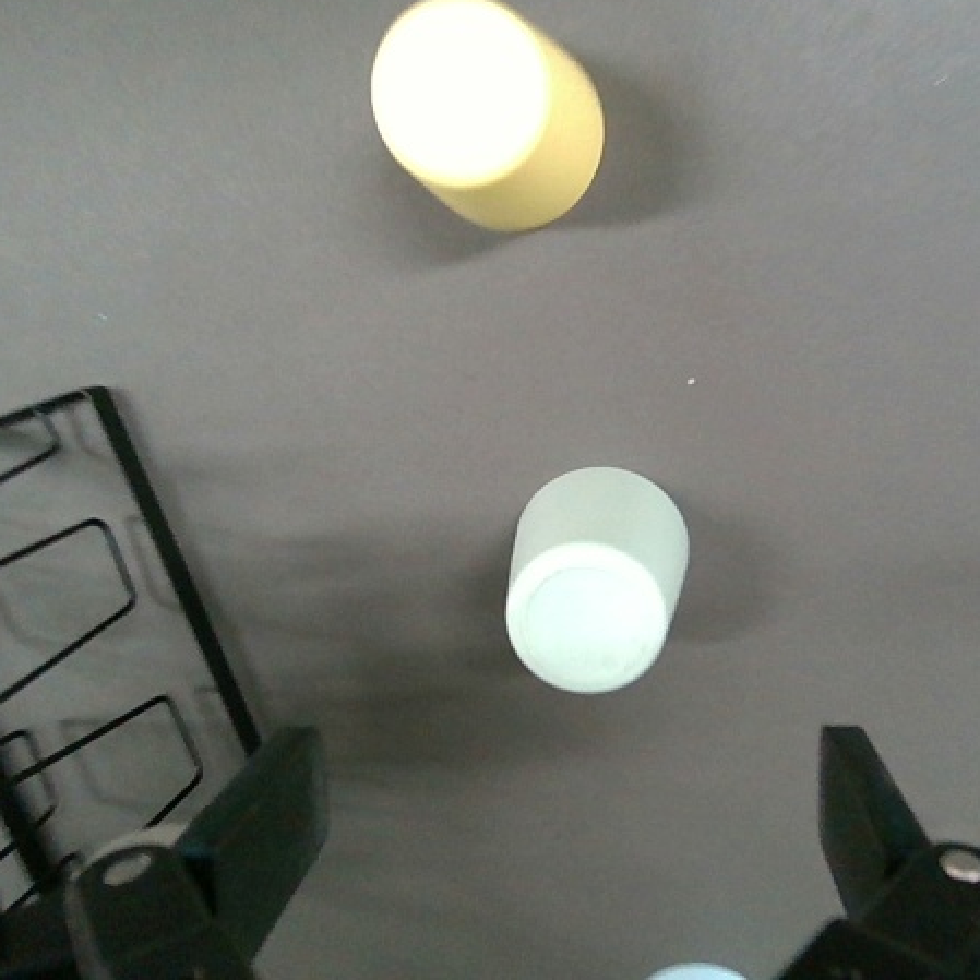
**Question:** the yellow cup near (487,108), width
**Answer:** 62 millimeters

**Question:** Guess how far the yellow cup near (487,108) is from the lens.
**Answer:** 260 millimeters

